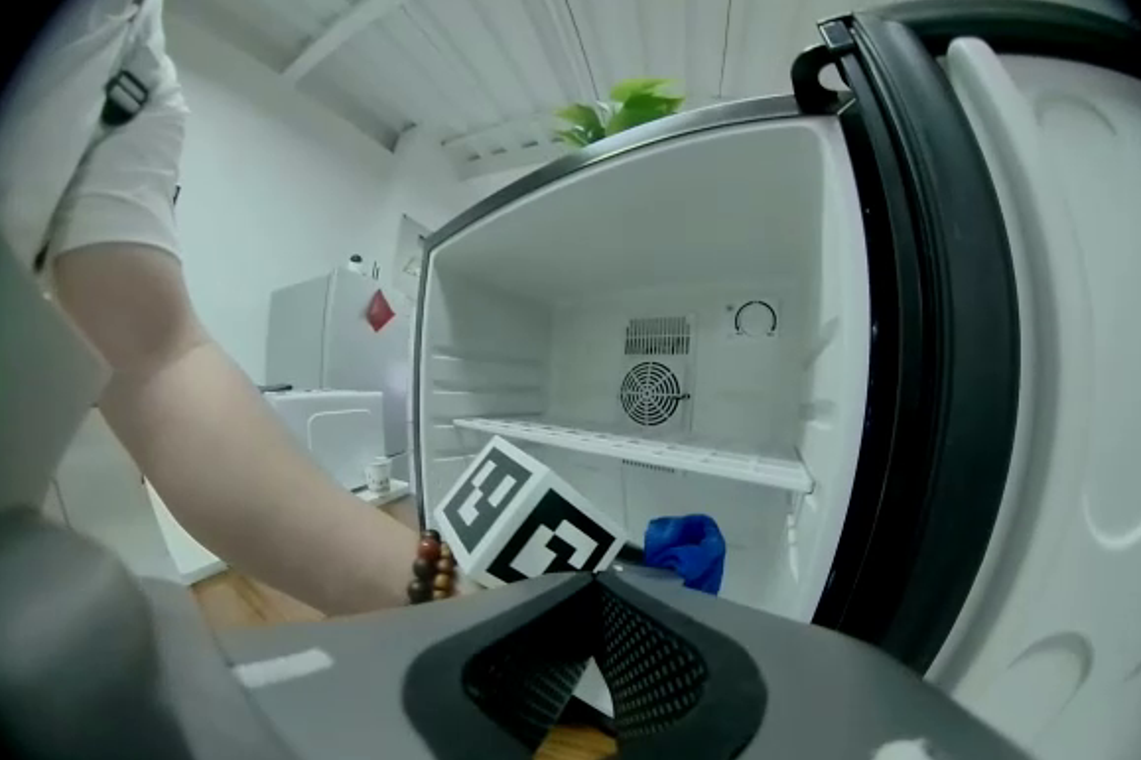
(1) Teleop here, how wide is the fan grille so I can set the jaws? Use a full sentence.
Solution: The real-world width of the fan grille is close to 7.8 centimetres.
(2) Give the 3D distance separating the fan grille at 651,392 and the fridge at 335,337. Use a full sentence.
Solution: In the real scene, the fan grille at 651,392 and the fridge at 335,337 are separated by 133.8 centimetres, point to point.
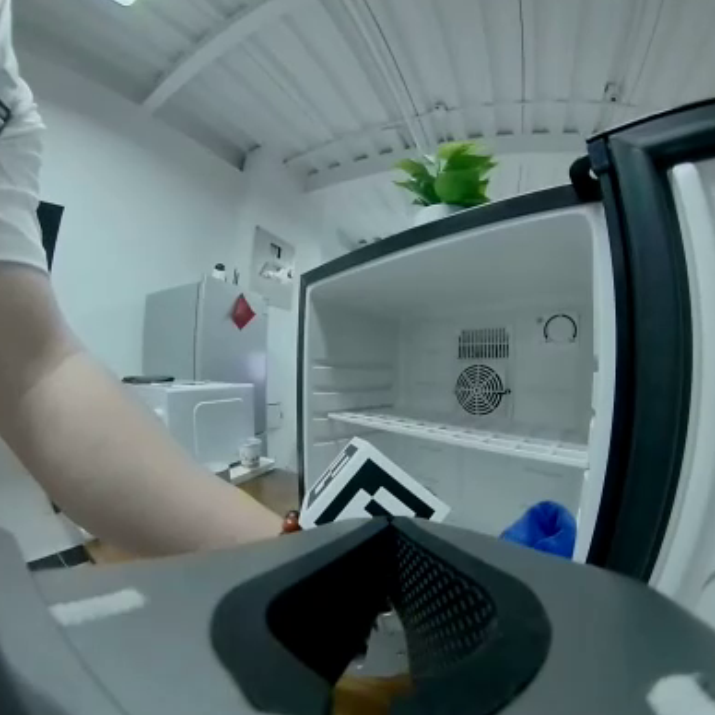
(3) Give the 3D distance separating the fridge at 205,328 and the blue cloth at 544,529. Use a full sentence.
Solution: In the real scene, the fridge at 205,328 and the blue cloth at 544,529 are separated by 149.7 centimetres, point to point.
